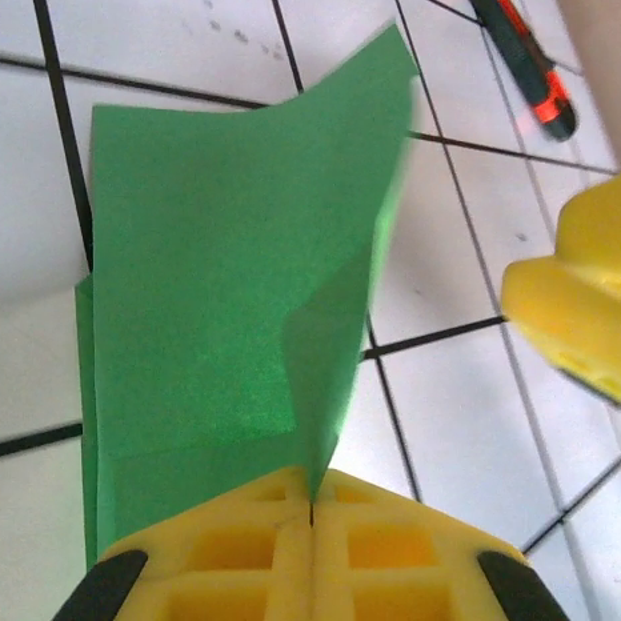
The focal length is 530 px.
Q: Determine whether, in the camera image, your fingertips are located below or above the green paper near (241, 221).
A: below
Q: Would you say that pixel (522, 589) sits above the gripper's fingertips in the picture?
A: no
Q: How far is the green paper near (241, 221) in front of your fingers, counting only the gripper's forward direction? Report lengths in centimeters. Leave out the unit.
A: 6.2
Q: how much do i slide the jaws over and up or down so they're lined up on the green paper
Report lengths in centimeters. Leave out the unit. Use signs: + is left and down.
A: (1.6, -3.1)
